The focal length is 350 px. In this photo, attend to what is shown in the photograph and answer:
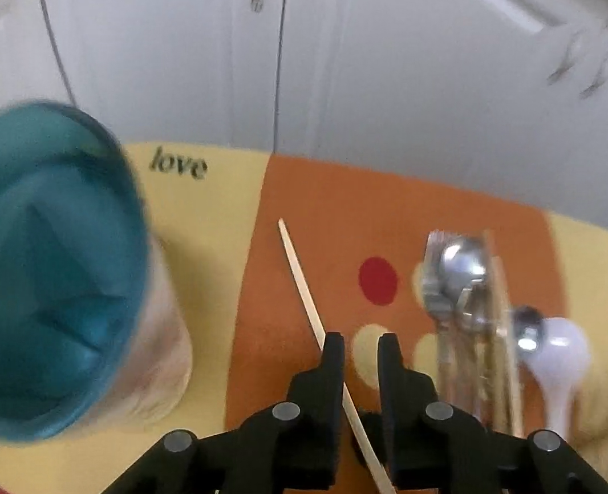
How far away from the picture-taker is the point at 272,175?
28.0cm

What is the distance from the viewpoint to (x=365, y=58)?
463 millimetres

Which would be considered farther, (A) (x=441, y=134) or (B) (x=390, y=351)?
(A) (x=441, y=134)

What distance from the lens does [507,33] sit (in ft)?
1.188

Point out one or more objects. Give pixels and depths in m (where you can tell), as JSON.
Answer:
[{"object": "pale chopstick", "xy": [303, 290], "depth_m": 0.226}, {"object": "white spoon", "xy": [560, 351], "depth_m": 0.198}, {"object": "teal holder", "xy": [38, 288]}]

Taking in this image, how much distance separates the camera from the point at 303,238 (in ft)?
0.826

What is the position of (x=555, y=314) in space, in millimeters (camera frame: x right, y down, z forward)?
(203, 54, 229)

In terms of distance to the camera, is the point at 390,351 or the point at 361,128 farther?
the point at 361,128

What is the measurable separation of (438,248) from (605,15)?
0.458 metres

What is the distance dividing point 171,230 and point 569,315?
0.328 metres

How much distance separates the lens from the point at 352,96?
528 mm

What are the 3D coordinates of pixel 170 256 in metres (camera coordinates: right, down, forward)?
(-0.096, 0.006, 0.239)

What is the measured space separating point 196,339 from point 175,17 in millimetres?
486

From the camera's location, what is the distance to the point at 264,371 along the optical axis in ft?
0.665

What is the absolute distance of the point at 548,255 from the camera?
25.8 cm

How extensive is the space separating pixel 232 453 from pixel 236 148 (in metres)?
0.665

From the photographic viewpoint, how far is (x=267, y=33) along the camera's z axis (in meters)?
0.452

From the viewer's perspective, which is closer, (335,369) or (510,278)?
(335,369)
